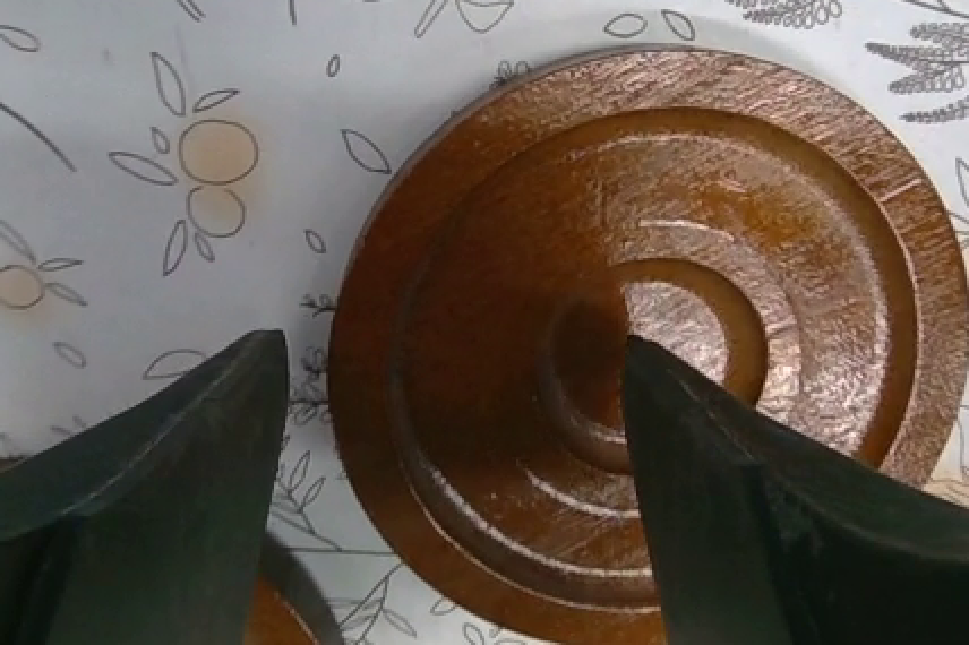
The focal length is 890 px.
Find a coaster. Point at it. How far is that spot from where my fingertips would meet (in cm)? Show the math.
Where the fingertips would meet: at (454, 357), depth: about 14.9 cm
Coaster: at (702, 202), depth: about 14.5 cm
Ahead = object depth - fingertip depth = 14.5 - 14.9 = -0.4 cm
Right of the fingertips: about 4.1 cm
Down from the fingertips: about -2.6 cm
Straight-line distance = sqrt(ahead^2 + right^2 + down^2) = sqrt((-0.4)^2 + 4.1^2 + (-2.6)^2) = 4.9 cm
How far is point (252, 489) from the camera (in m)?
0.12
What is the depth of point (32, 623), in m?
0.06
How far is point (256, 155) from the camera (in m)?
0.15
